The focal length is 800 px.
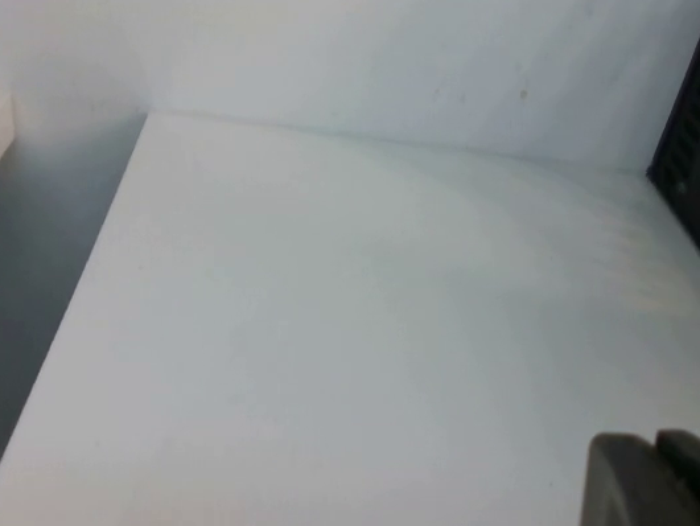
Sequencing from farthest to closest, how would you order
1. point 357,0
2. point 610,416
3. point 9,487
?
point 357,0 → point 610,416 → point 9,487

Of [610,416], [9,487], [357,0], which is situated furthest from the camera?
[357,0]

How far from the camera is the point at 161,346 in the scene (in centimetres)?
39.1

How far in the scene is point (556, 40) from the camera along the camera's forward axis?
569 mm

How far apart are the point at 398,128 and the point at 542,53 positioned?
0.373 feet

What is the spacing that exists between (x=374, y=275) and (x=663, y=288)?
0.614ft

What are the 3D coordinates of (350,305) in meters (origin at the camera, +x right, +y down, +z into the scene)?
(0.000, 0.024, 0.446)

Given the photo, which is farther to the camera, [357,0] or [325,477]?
[357,0]

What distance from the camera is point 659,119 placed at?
61.0 cm

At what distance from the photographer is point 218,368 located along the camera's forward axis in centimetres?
38.5

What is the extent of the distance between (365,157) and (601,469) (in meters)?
0.511

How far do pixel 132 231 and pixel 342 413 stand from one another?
18.2cm

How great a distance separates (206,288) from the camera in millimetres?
437

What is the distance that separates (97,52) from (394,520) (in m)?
0.400

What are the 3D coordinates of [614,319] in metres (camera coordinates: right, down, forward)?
(0.156, 0.033, 0.475)

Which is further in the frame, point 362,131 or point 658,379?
point 362,131

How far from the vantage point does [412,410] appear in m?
0.384

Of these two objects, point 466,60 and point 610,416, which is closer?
point 610,416

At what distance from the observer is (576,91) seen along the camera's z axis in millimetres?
592

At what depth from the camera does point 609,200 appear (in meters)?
0.603

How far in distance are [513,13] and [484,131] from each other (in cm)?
8.8

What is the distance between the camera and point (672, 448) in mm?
104

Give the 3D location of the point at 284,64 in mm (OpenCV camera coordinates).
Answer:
(-46, -141, 571)
